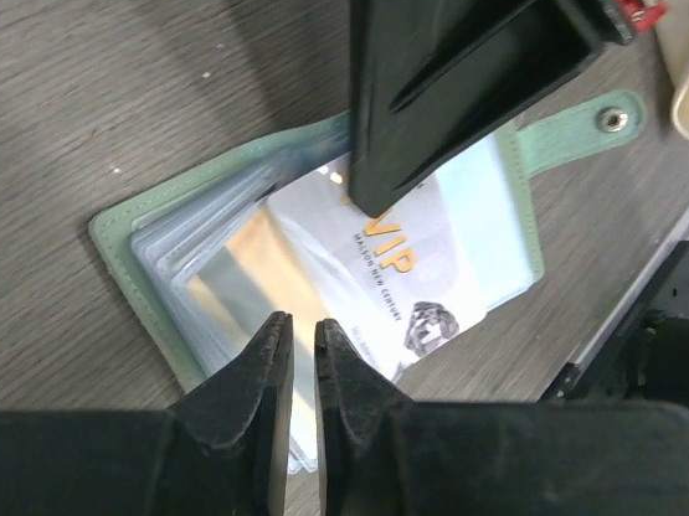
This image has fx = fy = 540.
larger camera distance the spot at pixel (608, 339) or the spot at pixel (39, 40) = The spot at pixel (608, 339).
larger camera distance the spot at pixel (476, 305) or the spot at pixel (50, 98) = The spot at pixel (476, 305).
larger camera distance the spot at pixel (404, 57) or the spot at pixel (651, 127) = The spot at pixel (651, 127).
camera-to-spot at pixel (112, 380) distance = 16 cm.
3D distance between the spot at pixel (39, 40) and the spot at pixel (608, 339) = 34 cm.
